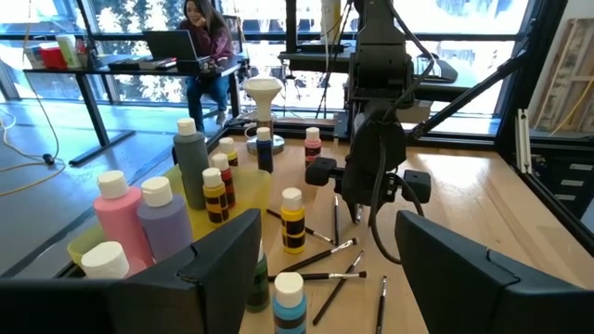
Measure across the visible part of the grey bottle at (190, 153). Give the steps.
Actual size ≈ 16.3 cm
Edges: (185, 118), (200, 208)
Size in pixels = √((200 − 185)² + (208 − 118)²) = 91 px
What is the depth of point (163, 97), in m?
3.52
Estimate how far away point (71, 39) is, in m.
2.04
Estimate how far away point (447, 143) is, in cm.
76.6
